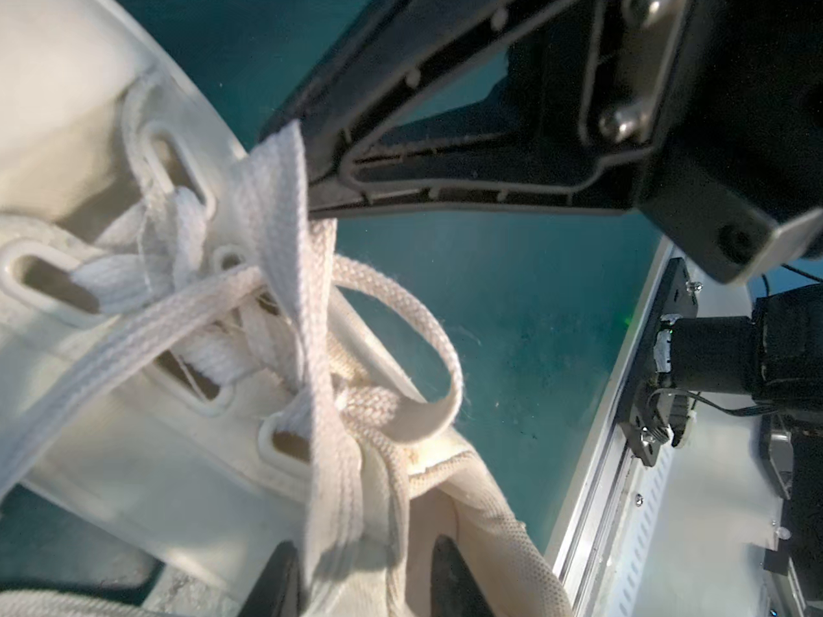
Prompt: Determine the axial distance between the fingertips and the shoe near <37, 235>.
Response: approx. 0.026m

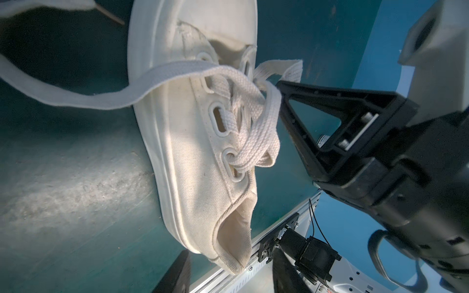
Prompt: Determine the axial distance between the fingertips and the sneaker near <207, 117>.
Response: approx. 0.054m

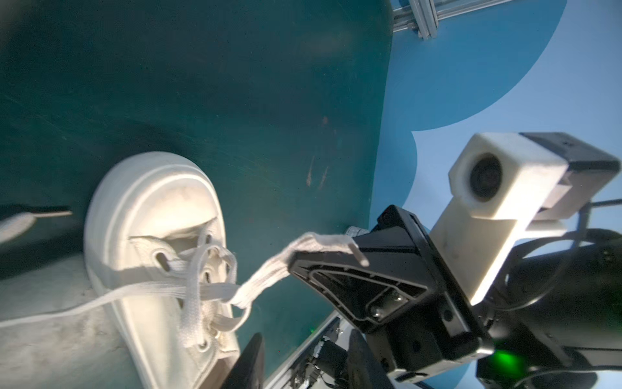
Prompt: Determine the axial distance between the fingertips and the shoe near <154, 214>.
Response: approx. 0.081m

